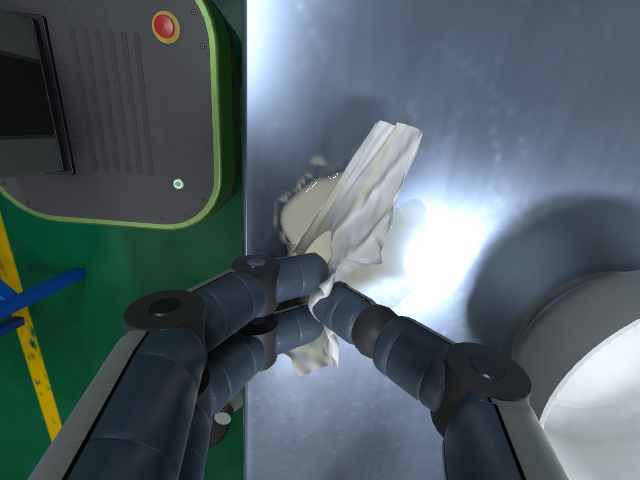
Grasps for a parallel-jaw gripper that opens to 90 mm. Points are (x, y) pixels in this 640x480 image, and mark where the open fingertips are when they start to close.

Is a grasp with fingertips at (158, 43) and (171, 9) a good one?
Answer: Yes

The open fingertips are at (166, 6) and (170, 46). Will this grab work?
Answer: Yes

